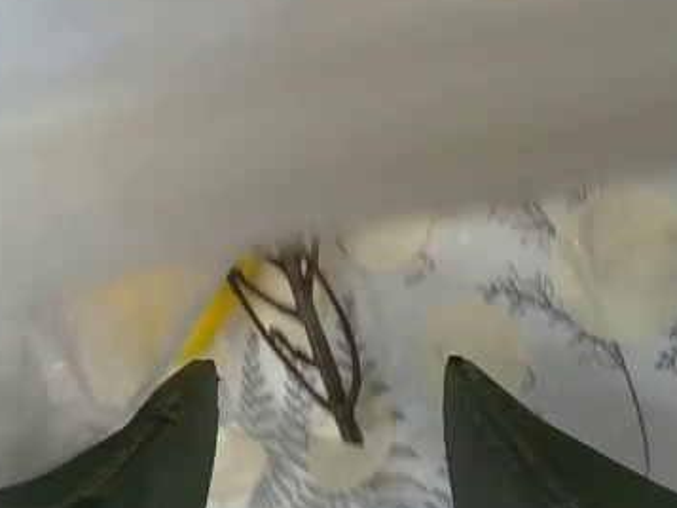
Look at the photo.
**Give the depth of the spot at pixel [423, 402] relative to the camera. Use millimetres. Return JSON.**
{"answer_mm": 176}

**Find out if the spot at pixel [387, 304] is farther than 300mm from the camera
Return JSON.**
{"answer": false}

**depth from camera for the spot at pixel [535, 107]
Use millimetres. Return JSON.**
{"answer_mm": 152}

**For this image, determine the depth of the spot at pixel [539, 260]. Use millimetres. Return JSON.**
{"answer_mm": 157}

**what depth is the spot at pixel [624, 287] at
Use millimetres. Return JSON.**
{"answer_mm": 145}

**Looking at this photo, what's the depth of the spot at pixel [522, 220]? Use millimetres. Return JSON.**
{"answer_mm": 159}

